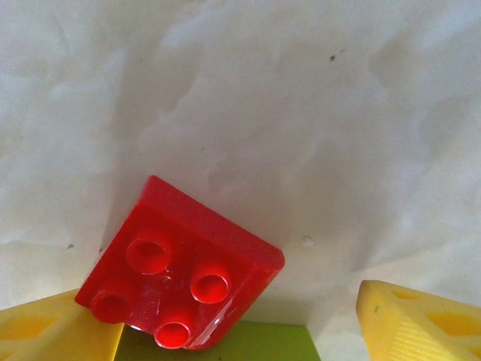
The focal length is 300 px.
gripper-frame offset to the red lego seen at (181,271)?
Left: 15 millimetres, up: 21 millimetres and back: 13 millimetres.
Checking: how far is the lime green brick seen at (251,341) from my camera right now?
95 millimetres.
Q: in the tool frame, how should the end effector translate to align with the lime green brick seen at (251,341)?
Right: 3 millimetres and down: 15 millimetres.
